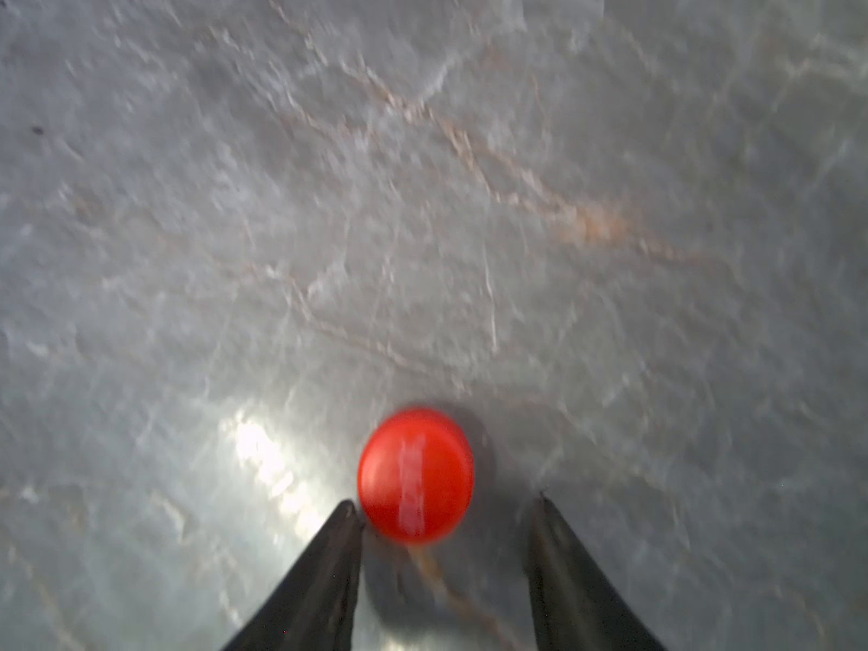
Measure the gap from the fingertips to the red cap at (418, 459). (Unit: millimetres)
21
